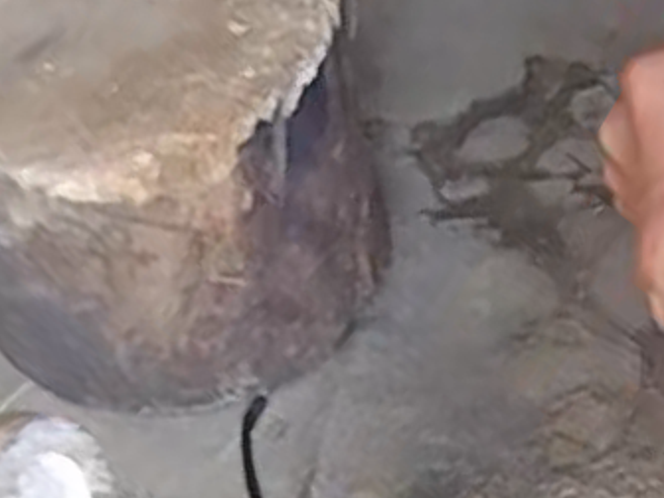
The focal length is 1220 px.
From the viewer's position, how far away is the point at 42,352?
681 mm

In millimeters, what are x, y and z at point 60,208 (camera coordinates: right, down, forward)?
(-132, -19, 615)

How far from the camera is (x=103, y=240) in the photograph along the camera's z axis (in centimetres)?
62.3

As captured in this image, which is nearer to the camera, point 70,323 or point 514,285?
point 70,323

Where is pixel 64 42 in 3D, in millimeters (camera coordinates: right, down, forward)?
(-136, -105, 650)

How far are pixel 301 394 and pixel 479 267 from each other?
152mm

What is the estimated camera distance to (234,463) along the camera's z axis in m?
0.695

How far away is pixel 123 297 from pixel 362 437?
16.2cm

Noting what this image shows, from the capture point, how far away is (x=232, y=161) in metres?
0.616

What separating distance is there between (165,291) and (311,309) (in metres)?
0.091

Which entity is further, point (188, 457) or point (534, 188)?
point (534, 188)

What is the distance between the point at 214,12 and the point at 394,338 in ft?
0.743

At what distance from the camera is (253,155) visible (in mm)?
621

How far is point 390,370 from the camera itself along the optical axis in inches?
28.86

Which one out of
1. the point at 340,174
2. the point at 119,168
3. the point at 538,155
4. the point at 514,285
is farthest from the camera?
the point at 538,155

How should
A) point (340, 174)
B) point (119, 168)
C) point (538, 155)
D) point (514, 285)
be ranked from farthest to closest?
1. point (538, 155)
2. point (514, 285)
3. point (340, 174)
4. point (119, 168)

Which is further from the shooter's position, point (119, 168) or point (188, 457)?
point (188, 457)

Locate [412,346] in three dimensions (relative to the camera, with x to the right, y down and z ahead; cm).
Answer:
(4.9, 6.0, 74.3)

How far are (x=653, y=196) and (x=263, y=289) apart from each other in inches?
12.93

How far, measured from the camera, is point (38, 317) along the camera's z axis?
2.175 ft

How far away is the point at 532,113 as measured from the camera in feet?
2.953

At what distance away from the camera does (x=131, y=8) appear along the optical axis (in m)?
0.665

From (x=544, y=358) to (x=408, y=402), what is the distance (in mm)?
88
